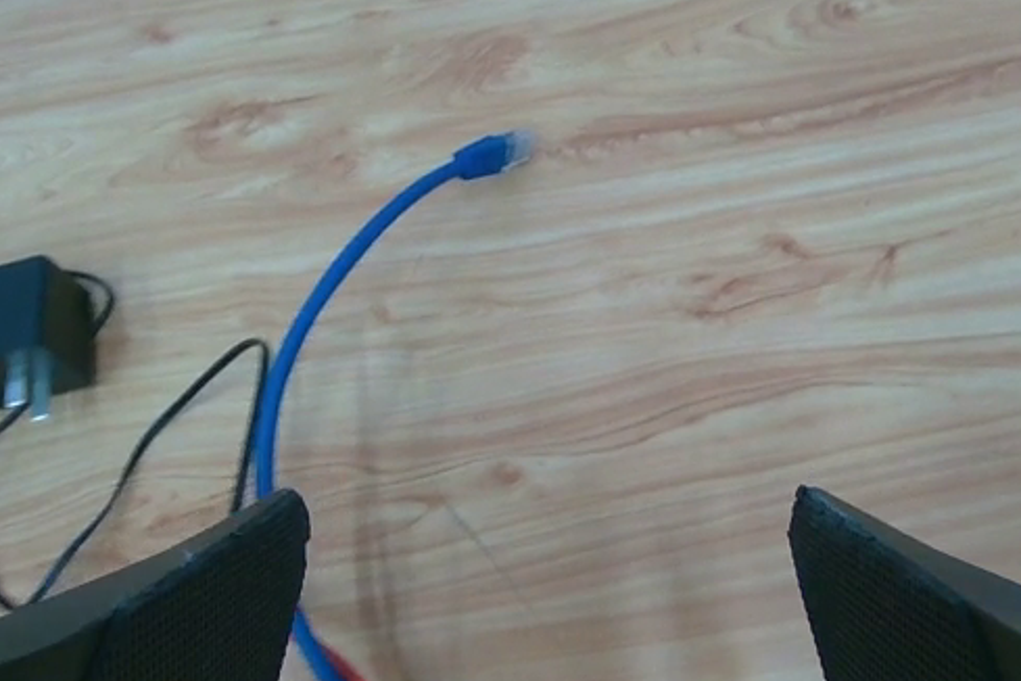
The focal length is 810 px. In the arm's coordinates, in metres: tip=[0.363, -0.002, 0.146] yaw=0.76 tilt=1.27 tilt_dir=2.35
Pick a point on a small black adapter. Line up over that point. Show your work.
Small black adapter: at (1, 337)
Spot straight below the gripper: (583, 623)
Gap right in the picture ≈ -0.205 m
Gap up in the picture ≈ 0.095 m
Picture right, in the arm's axes = (cos(yaw), sin(yaw)) = (cos(0.76), sin(0.76)) = (0.725, 0.689)
Picture up, in the arm's axes = (-sin(yaw), cos(yaw)) = (-0.689, 0.725)
Move = gap right × picture right + gap up × picture up = -0.205 × (0.725, 0.689) + 0.095 × (-0.689, 0.725) = (-0.214, -0.072) m
Target = tip + move = (0.363, -0.002) + (-0.214, -0.072) = (0.149, -0.074) m
Length of the move = √((-0.214)² + (-0.072)²) = 0.226 m
Lined up to begin with (within 0.02 m)? 0.226 ≥ 0.02, so no
